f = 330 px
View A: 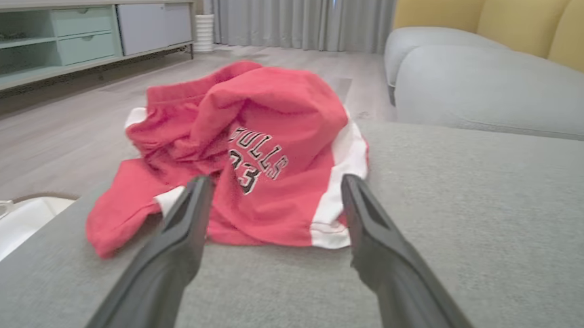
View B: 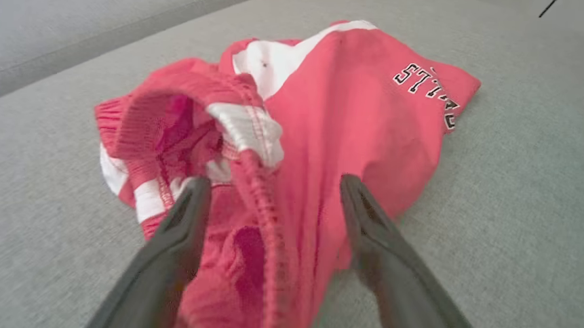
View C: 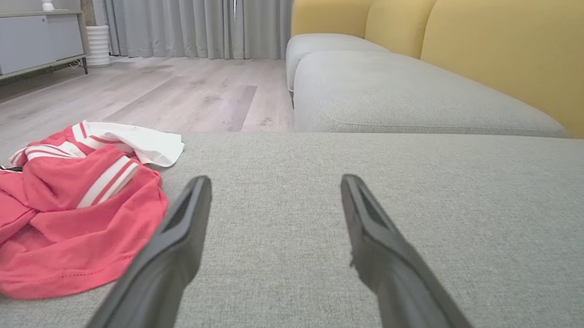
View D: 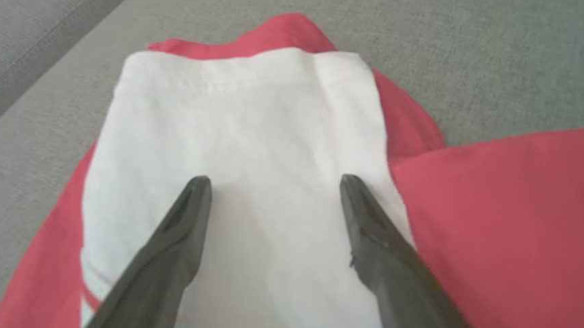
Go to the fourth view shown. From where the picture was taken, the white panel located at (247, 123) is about five inches away.
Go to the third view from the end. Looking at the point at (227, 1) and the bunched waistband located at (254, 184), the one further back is the point at (227, 1).
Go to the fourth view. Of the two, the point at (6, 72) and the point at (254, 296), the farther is the point at (6, 72).
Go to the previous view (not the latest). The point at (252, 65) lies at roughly one hundred twenty-seven inches from the camera.
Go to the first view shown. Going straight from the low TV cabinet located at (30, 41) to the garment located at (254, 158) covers seventy-three inches.
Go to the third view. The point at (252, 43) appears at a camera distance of one hundred forty-four inches.
